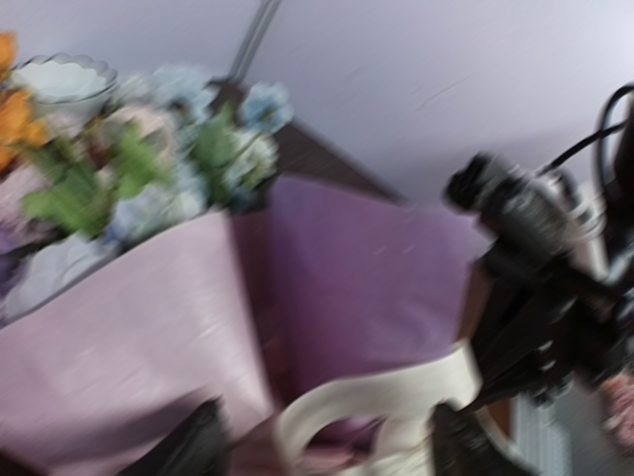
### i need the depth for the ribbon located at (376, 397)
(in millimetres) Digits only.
111

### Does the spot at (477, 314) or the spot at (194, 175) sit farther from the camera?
spot at (477, 314)

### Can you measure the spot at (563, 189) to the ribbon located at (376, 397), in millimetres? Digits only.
107

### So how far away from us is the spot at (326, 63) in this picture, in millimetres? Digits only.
598

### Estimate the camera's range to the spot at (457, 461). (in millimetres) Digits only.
77

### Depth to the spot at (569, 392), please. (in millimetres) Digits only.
421

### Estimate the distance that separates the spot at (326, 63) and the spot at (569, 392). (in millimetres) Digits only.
756

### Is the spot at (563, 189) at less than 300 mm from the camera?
yes

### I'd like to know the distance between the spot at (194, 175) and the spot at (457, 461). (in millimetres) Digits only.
275

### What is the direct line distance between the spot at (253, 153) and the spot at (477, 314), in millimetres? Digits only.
368

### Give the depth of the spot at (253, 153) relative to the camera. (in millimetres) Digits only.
324

